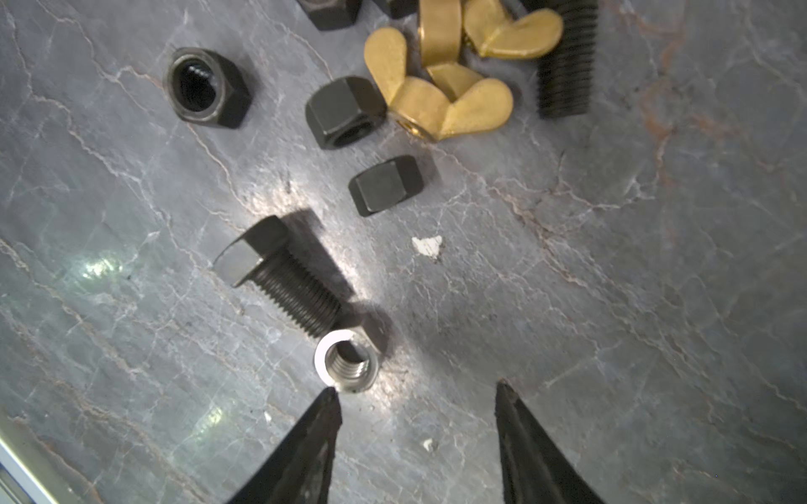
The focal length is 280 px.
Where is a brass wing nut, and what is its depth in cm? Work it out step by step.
Location: (435, 119)
Edges: (365, 62), (497, 127)
Apparent span = √((497 − 365)² + (127 − 62)²) = 147 px
Real span ≈ 4.6 cm
Distance = focal length × real span ÷ apparent span = 280 × 4.6 ÷ 147 = 8.8 cm
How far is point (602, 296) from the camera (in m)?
0.106
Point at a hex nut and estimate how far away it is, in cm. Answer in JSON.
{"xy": [205, 86], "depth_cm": 9.9}
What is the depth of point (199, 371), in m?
0.121
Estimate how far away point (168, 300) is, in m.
0.116
